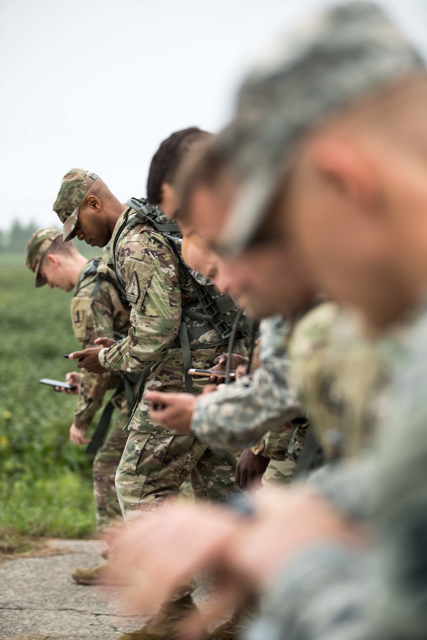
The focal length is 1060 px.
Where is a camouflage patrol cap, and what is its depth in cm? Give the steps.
Location: (72, 198)
Endpoints: (64, 240), (80, 169)
Size in the image = sqrt((80 - 64)^2 + (240 - 169)^2) = 73 px
True size ≈ 30.6 cm
Depth = focal length * true size / size in the image = 1060 * 30.6 / 73 = 444.3 cm
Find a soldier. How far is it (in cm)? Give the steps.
Location: (93, 388)
Endpoints: (57, 230), (100, 578)
Size in the image = sqrt((100 - 57)^2 + (578 - 230)^2) = 351 px
True size ≈ 161.4 cm
Depth = focal length * true size / size in the image = 1060 * 161.4 / 351 = 487.4 cm
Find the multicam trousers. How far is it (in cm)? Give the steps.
Location: (170, 453)
Endpoints: (154, 512), (198, 350)
Size in the image = sqrt((198 - 154)^2 + (512 - 350)^2) = 168 px
True size ≈ 63.8 cm
Depth = focal length * true size / size in the image = 1060 * 63.8 / 168 = 402.5 cm
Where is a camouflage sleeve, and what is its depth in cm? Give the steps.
Location: (86, 334)
Endpoints: (86, 429), (93, 283)
Size in the image = sqrt((93 - 86)^2 + (429 - 283)^2) = 146 px
True size ≈ 66.1 cm
Depth = focal length * true size / size in the image = 1060 * 66.1 / 146 = 479.9 cm
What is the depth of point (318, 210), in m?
2.201
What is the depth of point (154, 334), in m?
3.983
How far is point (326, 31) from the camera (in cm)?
221.7
